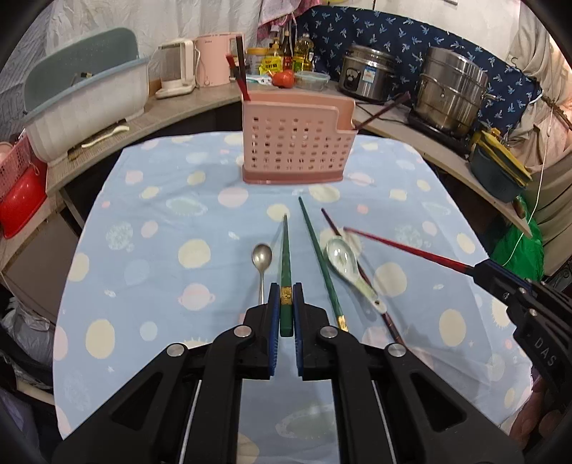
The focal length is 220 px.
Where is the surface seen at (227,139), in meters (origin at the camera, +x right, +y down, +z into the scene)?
(-0.130, -0.207, 0.451)

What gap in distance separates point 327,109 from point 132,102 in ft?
1.736

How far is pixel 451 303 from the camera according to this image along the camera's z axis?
236 mm

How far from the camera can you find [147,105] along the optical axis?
545 millimetres

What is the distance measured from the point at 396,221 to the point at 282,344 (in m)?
0.263

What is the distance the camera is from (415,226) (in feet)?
1.078

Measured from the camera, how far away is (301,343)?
72mm

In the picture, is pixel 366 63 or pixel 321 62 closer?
pixel 366 63

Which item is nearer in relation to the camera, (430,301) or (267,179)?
(430,301)

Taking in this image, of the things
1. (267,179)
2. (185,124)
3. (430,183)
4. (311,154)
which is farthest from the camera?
(185,124)

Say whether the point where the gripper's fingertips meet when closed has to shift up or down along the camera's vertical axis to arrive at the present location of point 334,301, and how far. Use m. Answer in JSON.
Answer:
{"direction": "down", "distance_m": 0.045}

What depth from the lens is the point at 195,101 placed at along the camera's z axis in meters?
0.541

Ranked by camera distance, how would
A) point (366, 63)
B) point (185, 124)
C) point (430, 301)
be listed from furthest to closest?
point (366, 63) → point (185, 124) → point (430, 301)

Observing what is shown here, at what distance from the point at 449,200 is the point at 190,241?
19.77 inches

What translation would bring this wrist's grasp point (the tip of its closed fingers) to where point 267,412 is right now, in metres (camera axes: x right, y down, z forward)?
(-0.018, 0.138, 0.027)

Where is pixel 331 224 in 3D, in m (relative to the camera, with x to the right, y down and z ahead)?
(0.067, -0.011, 0.322)

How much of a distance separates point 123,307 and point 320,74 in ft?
3.697

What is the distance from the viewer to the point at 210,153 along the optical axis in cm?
41.2

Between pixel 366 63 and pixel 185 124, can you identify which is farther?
pixel 366 63

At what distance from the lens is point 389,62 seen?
65.5 centimetres

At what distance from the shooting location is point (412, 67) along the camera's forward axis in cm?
75.3

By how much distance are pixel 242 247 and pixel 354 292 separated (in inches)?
6.08

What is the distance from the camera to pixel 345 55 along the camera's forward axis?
71.8cm

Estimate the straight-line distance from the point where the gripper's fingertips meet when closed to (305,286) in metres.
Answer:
0.130

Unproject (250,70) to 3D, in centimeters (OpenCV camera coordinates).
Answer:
(-17.2, -77.7, 84.0)

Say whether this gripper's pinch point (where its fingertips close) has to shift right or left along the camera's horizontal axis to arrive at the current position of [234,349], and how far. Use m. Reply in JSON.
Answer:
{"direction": "left", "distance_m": 0.017}

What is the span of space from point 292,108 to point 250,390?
13.42 inches
